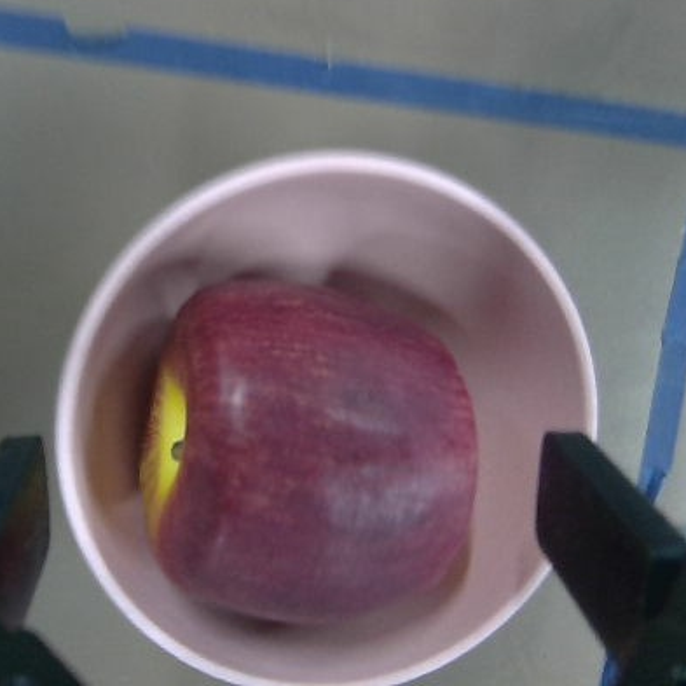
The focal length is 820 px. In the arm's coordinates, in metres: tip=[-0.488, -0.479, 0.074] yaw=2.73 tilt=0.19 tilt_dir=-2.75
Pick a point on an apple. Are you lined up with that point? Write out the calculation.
Apple: pixel (308, 468)
Spot straight below the gripper: (284, 453)
Gap right in the image ≈ 0.005 m
Gap up in the image ≈ -0.003 m
Image right, in the arm's axes = (cos(yaw), sin(yaw)) = (cos(2.73), sin(2.73)) = (-0.916, 0.400)
Image up, in the arm's axes = (-sin(yaw), cos(yaw)) = (-0.400, -0.916)
Move = gap right × image right + gap up × image up = 0.005 × (-0.916, 0.400) + (-0.003) × (-0.400, -0.916) = (-0.003, 0.005) m
Target = tip + move = (-0.488, -0.479) + (-0.003, 0.005) = (-0.491, -0.474) m
Length of the move = √((-0.003)² + 0.005²) = 0.006 m
Lined up (within 0.02 m)? 0.006 < 0.02, so yes
